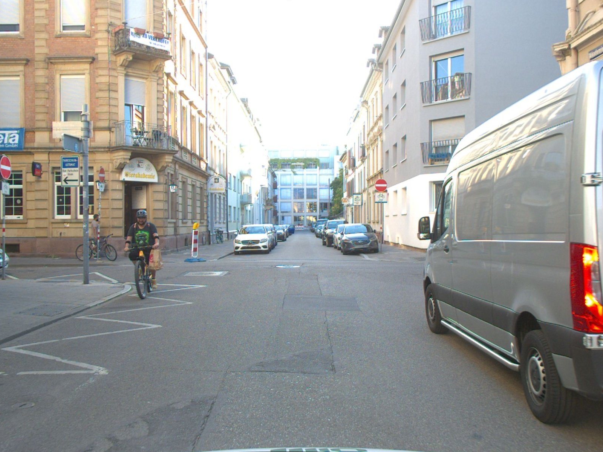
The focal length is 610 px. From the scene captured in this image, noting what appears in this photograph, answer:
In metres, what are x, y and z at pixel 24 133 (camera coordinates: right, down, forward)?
(-11.86, -3.79, 25.78)

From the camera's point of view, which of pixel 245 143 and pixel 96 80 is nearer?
pixel 96 80

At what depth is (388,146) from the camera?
124ft

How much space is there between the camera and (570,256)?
442cm

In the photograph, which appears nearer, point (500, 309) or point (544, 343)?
point (544, 343)

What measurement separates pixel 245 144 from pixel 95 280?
47.3 metres

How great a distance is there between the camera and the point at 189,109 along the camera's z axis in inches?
1371

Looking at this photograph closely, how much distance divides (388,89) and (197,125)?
12.1 m

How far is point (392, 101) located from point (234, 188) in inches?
920

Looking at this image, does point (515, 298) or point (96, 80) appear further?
point (96, 80)

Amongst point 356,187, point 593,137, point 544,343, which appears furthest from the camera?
point 356,187

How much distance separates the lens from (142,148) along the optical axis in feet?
84.0

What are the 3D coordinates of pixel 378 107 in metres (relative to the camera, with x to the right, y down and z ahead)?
(5.47, -8.01, 43.08)

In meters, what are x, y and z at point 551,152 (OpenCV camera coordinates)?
(1.94, -0.54, 4.78)

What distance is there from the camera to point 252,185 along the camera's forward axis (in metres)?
74.7

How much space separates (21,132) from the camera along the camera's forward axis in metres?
25.8

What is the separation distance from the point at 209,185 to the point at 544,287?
36.5 m

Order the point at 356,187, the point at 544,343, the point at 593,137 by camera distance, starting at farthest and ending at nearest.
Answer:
1. the point at 356,187
2. the point at 544,343
3. the point at 593,137

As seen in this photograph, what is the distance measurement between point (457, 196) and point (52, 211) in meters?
22.3

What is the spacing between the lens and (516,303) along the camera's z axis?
5.48 m

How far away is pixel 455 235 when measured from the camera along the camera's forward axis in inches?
326

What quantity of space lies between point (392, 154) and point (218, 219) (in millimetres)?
15748

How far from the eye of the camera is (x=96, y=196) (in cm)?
2589
